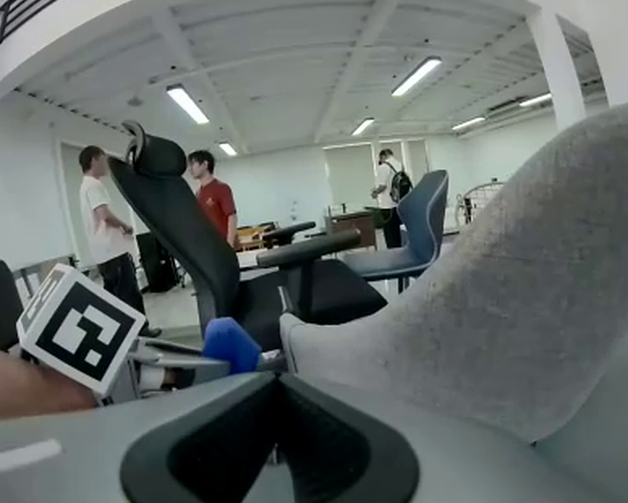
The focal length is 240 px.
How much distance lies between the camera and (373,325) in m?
0.160

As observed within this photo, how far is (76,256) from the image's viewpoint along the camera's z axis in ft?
7.307

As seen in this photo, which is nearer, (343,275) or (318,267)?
(343,275)

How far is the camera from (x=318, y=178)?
16.924ft

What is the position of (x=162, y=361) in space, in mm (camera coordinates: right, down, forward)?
(-123, 92, 168)

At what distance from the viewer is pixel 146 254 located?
3656 mm

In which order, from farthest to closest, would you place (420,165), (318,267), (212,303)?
(420,165) > (318,267) > (212,303)

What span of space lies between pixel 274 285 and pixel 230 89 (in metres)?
3.464

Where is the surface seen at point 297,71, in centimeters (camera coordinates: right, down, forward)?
(-17.0, -251.3, 298.7)

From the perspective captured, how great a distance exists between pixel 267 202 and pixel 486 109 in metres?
5.433

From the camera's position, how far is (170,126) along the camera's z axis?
12.446 ft

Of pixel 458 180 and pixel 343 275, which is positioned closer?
pixel 343 275

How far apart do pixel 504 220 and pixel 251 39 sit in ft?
10.049

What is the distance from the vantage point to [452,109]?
15.619 feet

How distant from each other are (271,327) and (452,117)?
243.16 inches

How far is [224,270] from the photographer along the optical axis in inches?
29.79

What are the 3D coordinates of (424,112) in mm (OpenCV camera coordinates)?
(2471, -2998, 4810)

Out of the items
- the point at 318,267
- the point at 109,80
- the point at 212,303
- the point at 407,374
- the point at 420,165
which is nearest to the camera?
the point at 407,374

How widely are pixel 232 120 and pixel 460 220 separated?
13.651ft

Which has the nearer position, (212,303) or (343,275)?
(212,303)

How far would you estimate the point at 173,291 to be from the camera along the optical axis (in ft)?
12.260

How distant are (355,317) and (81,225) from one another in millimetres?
3626

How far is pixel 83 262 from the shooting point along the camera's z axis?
7.468 feet
